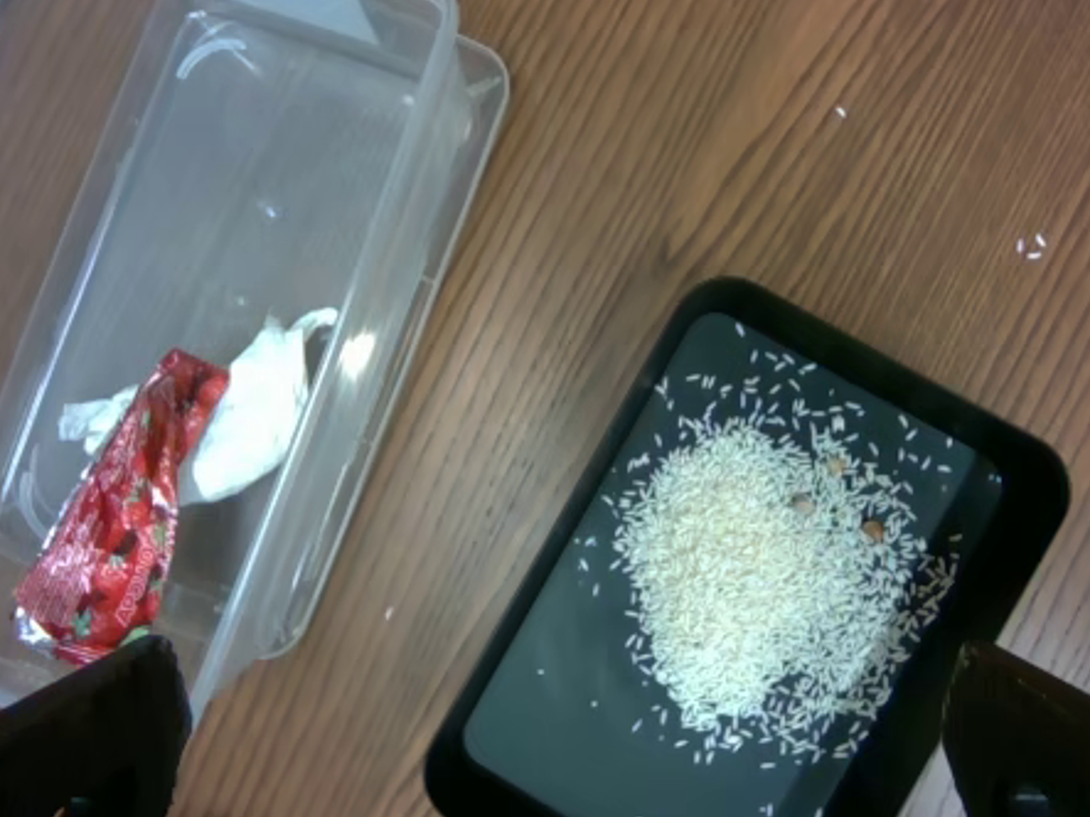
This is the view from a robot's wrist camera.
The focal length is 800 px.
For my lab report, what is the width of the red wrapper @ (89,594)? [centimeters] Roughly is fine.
around 4 centimeters
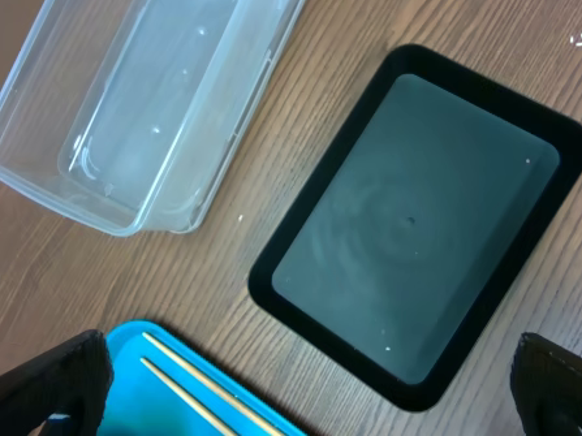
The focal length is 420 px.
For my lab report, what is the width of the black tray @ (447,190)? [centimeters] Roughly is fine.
around 20 centimeters
